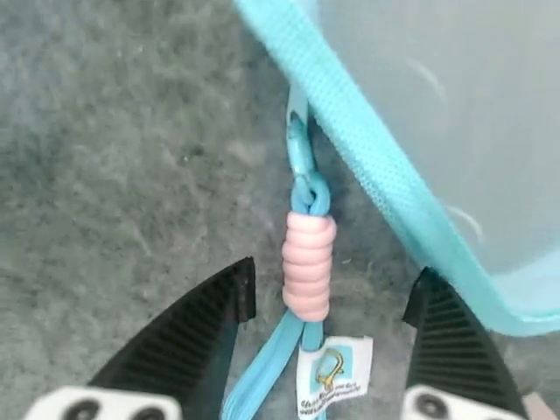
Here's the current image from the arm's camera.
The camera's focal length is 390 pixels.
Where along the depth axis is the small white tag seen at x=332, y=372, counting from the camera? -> 14.9 cm
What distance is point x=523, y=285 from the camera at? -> 13.4 cm
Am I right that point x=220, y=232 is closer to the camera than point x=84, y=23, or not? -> no
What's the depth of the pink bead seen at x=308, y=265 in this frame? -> 12.1 cm
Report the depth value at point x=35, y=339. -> 14.2 cm
